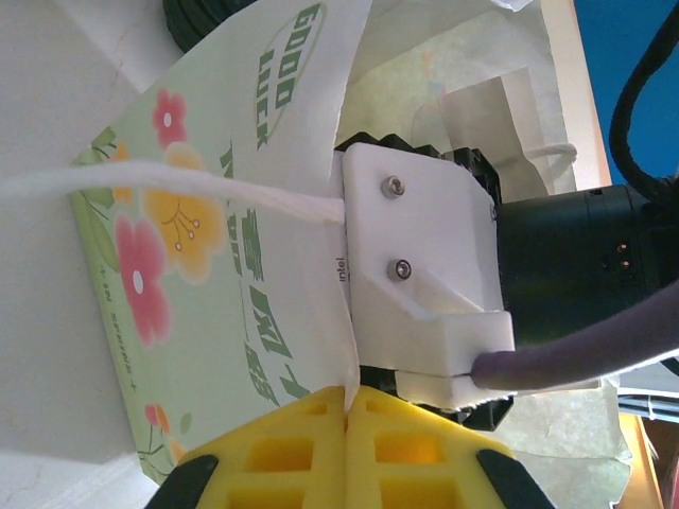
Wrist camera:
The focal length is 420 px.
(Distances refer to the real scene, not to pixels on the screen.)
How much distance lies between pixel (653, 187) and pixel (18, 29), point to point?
0.348 m

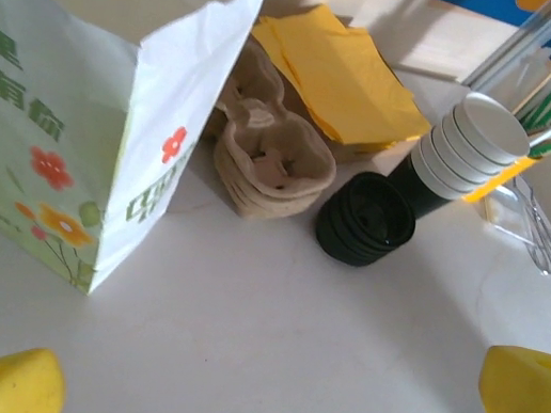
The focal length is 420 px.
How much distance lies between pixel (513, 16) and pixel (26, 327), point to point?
0.910 m

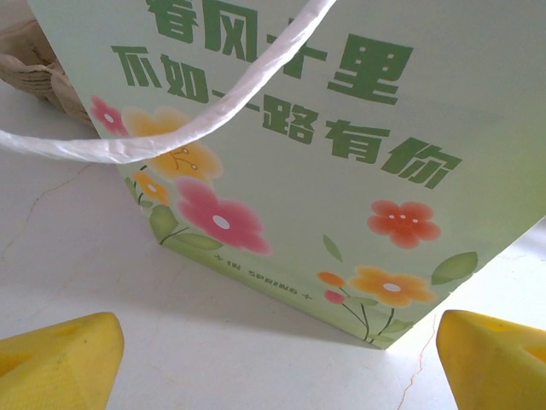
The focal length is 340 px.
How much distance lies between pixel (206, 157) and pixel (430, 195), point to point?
0.094 m

